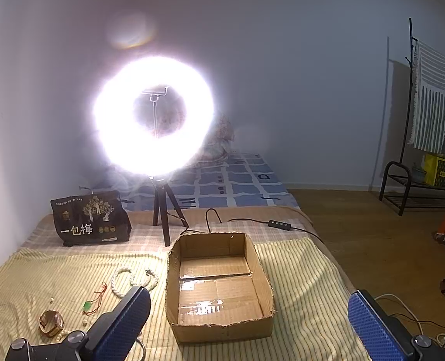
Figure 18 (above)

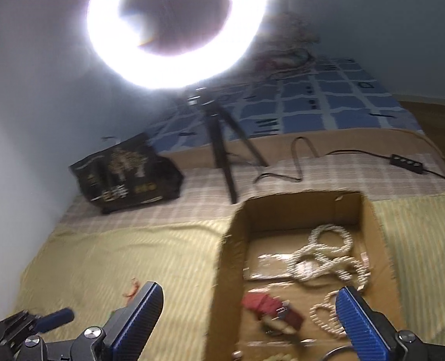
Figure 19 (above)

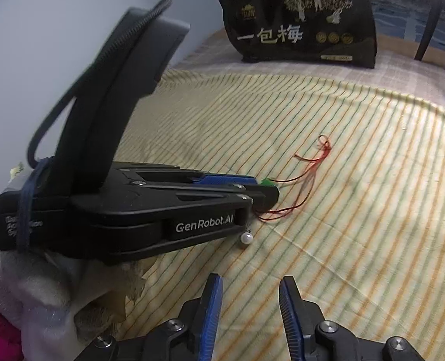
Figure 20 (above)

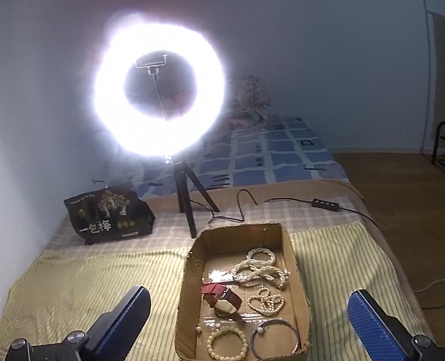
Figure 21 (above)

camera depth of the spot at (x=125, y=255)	52 cm
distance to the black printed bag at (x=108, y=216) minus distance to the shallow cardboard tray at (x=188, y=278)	21 cm
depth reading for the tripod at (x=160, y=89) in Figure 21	47 cm
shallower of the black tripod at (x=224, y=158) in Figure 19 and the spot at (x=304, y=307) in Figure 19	the spot at (x=304, y=307) in Figure 19
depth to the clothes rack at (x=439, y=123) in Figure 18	139 cm
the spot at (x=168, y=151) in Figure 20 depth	28 cm
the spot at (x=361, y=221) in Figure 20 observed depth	14 cm
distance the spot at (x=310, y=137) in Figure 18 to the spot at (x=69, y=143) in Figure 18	174 cm
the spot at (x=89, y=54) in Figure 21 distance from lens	91 cm
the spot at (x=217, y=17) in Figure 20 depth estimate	56 cm
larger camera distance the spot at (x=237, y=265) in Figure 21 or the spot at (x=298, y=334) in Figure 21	the spot at (x=237, y=265) in Figure 21
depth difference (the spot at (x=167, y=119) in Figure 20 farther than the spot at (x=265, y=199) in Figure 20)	17 cm
